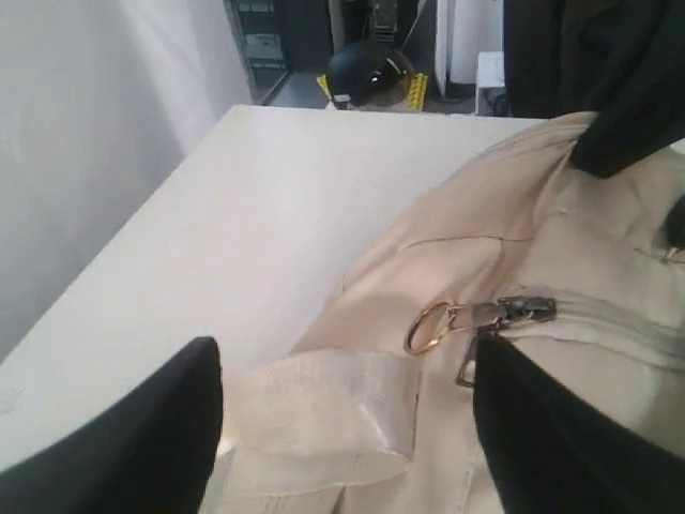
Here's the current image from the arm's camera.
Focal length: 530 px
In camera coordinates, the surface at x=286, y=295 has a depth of 41.1 cm.
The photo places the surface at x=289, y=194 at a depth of 51.4 cm.
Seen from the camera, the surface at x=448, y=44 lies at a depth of 184.4 cm.
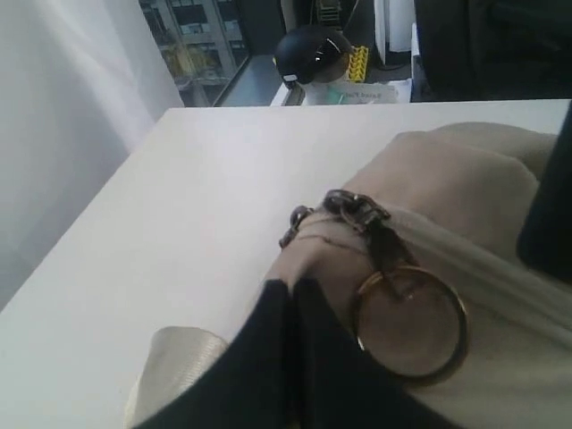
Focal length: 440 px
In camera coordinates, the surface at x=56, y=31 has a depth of 50.1 cm.
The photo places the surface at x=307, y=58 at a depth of 127.7 cm.
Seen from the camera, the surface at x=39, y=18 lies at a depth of 48.3 cm.
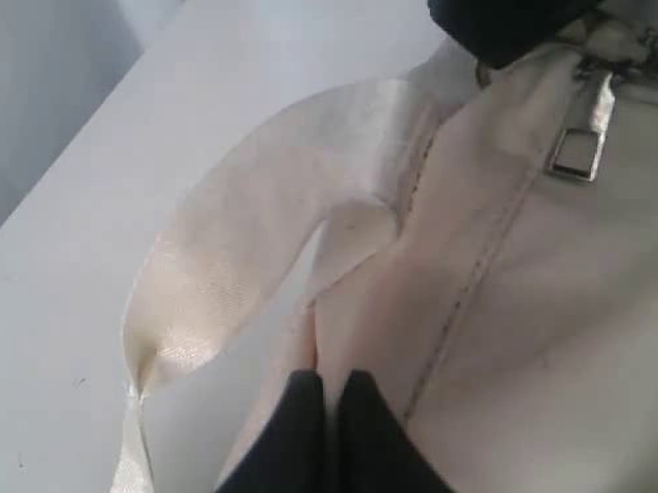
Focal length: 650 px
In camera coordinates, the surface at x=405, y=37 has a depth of 51.1 cm.
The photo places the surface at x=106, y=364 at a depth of 35.1 cm.
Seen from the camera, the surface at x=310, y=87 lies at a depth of 49.1 cm.
